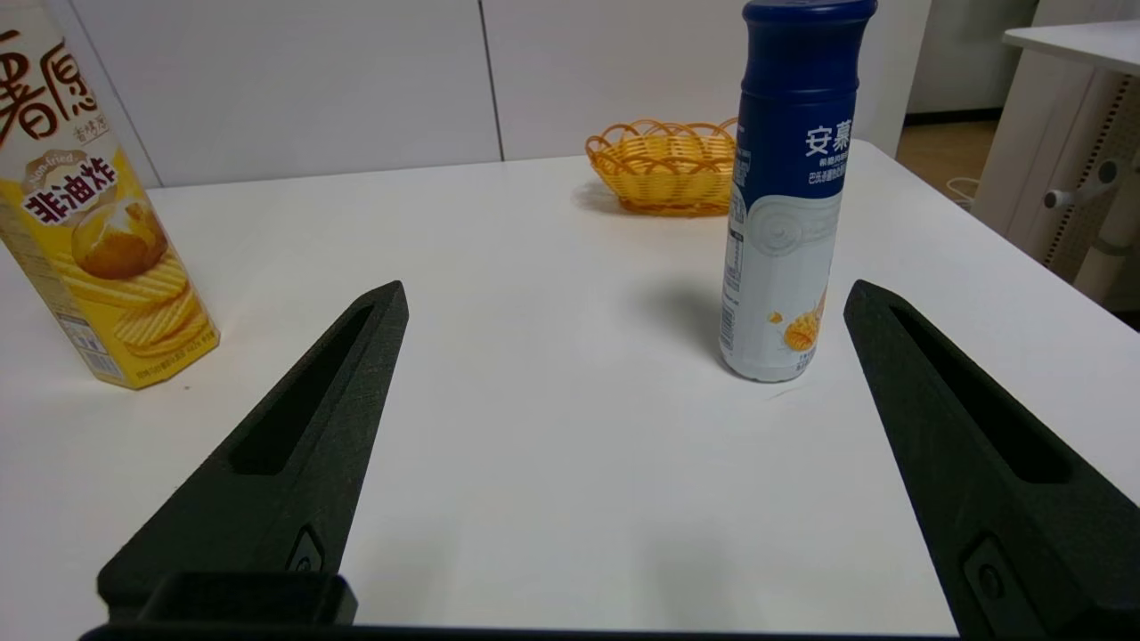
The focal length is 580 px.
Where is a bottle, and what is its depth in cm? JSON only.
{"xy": [805, 32], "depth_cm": 21.3}
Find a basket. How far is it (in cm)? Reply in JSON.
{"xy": [663, 166], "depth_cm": 47.7}
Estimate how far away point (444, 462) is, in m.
0.281
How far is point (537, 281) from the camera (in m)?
0.420
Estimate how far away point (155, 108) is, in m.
0.621
